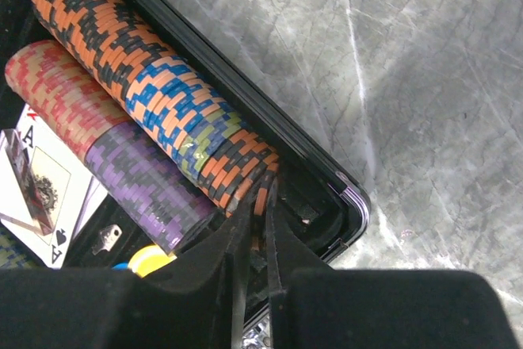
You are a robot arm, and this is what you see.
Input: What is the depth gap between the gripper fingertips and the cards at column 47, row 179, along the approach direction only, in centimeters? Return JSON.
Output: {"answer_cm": 5.3}
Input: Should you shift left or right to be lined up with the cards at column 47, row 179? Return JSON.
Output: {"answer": "left"}
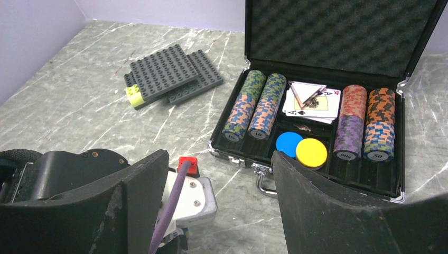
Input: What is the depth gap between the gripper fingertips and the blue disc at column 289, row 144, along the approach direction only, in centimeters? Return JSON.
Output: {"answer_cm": 15.4}
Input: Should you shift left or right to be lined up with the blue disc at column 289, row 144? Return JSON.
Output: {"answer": "right"}
